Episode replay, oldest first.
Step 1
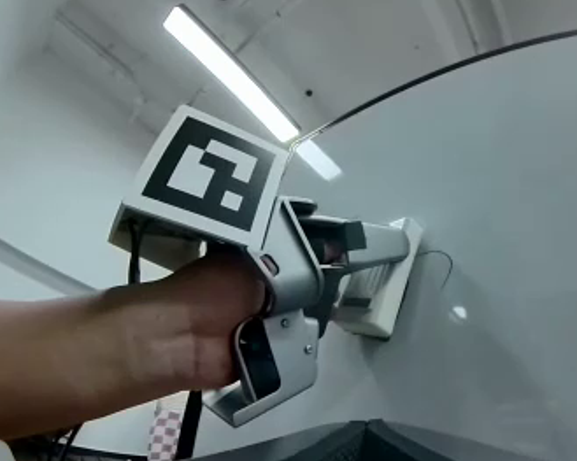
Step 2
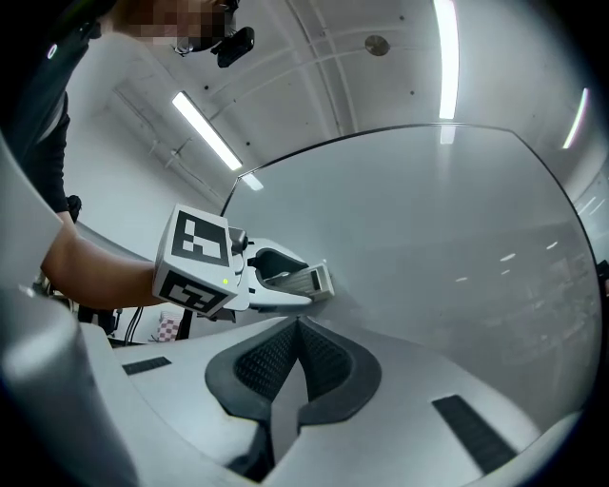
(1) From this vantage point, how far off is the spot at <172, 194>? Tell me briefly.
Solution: 2138 mm or so.
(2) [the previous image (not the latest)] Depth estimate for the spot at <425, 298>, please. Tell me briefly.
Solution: Approximately 205 mm.
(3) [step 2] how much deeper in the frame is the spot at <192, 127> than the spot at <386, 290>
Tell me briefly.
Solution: 1254 mm.
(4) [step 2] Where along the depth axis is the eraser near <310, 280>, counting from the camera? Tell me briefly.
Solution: Roughly 211 mm.
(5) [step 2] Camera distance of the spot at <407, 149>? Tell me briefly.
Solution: Depth: 305 mm.
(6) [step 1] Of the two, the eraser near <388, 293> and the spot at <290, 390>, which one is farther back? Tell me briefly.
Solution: Farther: the eraser near <388, 293>
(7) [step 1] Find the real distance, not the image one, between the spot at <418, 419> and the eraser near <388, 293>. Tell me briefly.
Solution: About 107 mm, straight-line.
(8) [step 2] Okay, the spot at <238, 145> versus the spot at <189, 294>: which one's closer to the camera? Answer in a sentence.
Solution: The spot at <189, 294> sits closer.
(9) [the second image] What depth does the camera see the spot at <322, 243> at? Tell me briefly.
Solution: 288 mm, roughly.
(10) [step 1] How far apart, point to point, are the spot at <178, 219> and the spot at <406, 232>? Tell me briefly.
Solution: Roughly 182 mm in a straight line.
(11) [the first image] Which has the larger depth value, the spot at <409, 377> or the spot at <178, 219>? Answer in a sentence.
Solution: The spot at <409, 377> is deeper.
